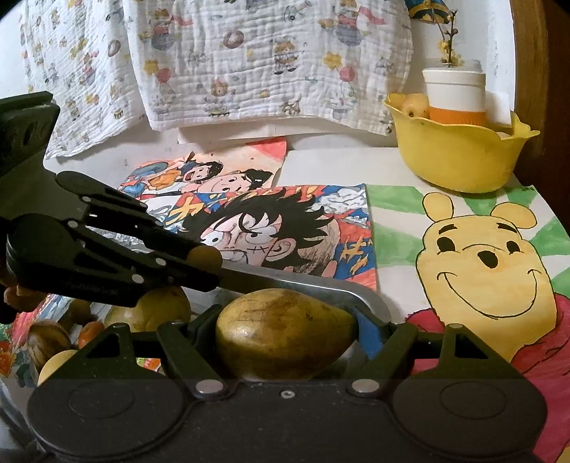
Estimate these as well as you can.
Tell me which of the drawing-covered tabletop at pixel 338,164 and the scalloped yellow plastic bowl at pixel 460,160 is more distant from the lens.

the drawing-covered tabletop

Tell me which of the metal tray at pixel 360,296 and the spot at 413,229 is more distant from the lens.

the spot at 413,229

Tell me which of the spot at 480,121 and the spot at 309,53 is more distant from the lens.

the spot at 309,53

Tell me which of the spot at 434,40 and the spot at 313,352 is more distant from the lens.

the spot at 434,40

Tell me which of the spot at 188,355 and the spot at 309,115 is more distant from the lens.

the spot at 309,115

